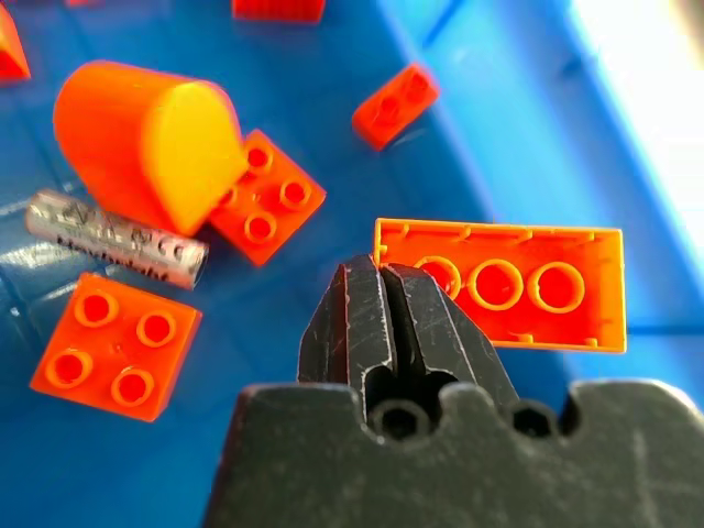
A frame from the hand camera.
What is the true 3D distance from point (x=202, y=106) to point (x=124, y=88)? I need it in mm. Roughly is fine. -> 17 mm
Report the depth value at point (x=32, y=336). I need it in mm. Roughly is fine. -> 122 mm
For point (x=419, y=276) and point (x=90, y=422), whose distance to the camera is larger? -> point (x=90, y=422)
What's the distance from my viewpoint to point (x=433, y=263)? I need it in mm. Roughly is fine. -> 107 mm
